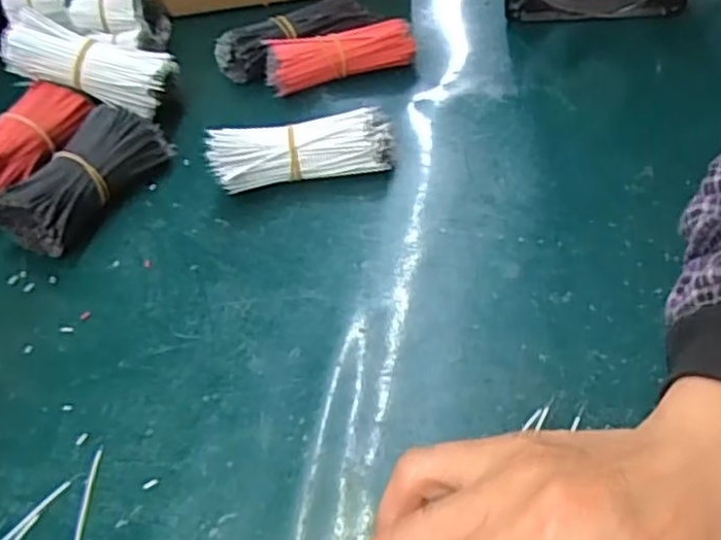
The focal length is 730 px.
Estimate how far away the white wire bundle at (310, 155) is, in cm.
40.3
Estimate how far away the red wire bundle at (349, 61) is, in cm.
45.9
